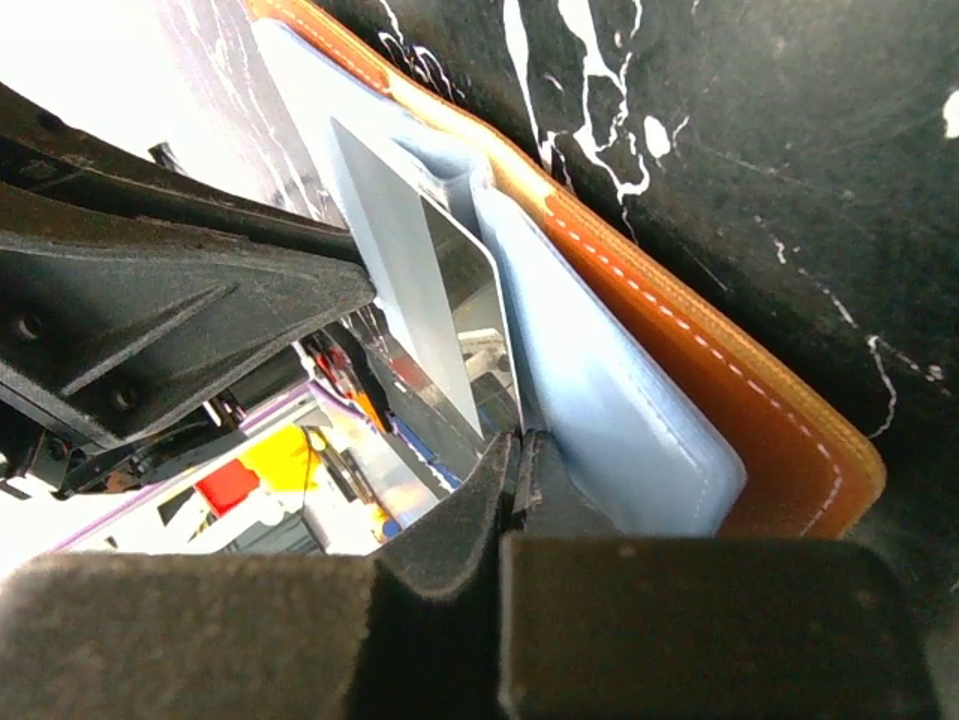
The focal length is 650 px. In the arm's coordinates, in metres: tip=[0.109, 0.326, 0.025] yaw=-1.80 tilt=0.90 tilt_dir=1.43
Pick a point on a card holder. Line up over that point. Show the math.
Card holder: at (812, 464)
Going straight down, the gripper lands at: (559, 417)
Gap right in the picture ≈ 0.053 m
Gap up in the picture ≈ 0.064 m, ignoring height (the point only appears below the landing spot because of the viewpoint)
Picture right, in the arm's axes = (cos(yaw), sin(yaw)) = (cos(-1.80), sin(-1.80)) = (-0.227, -0.974)
Picture up, in the arm's axes = (-sin(yaw), cos(yaw)) = (0.974, -0.227)
Move = gap right × picture right + gap up × picture up = 0.053 × (-0.227, -0.974) + 0.064 × (0.974, -0.227) = (0.050, -0.066) m
Goal = tip + move = (0.109, 0.326) + (0.050, -0.066) = (0.159, 0.260) m
Length of the move = √(0.050² + (-0.066)²) = 0.083 m
Lined up to begin with (within 0.02 m)? 0.083 ≥ 0.02, so no
